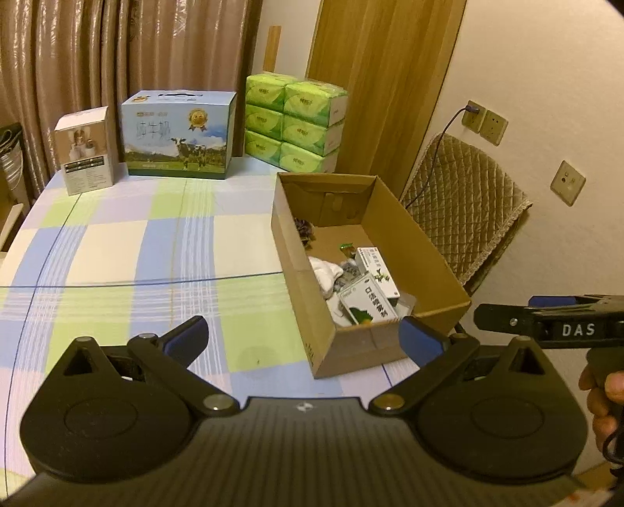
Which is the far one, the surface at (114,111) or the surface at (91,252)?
The surface at (114,111)

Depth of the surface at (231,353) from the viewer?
38.0 centimeters

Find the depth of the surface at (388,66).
73.5 centimeters

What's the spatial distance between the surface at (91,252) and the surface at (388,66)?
91.2 centimeters

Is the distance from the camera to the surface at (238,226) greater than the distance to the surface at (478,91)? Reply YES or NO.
NO

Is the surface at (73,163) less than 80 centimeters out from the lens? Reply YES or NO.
YES

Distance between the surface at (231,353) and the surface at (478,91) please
97.0 centimeters

